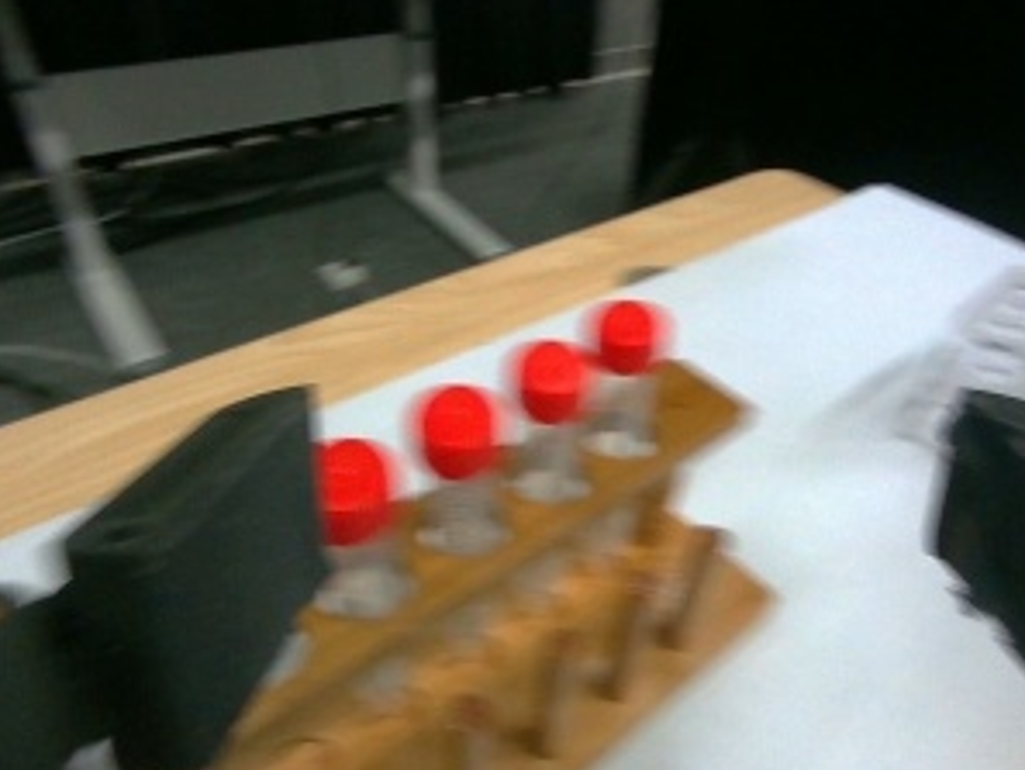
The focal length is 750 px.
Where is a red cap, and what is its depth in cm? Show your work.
Location: (460, 409)
Edge pixels: (457, 388), (457, 478)
Size in the image = 478 − 388 = 90 px
Physical size ≈ 2.0 cm
Distance from the camera = focal length × physical size ÷ size in the image = 750 × 2.0 ÷ 90 = 16.7 cm
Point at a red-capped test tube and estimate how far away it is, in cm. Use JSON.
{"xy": [464, 530], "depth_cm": 18.7}
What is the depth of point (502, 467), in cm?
22.0
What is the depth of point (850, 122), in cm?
127.5
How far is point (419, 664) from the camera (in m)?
0.241
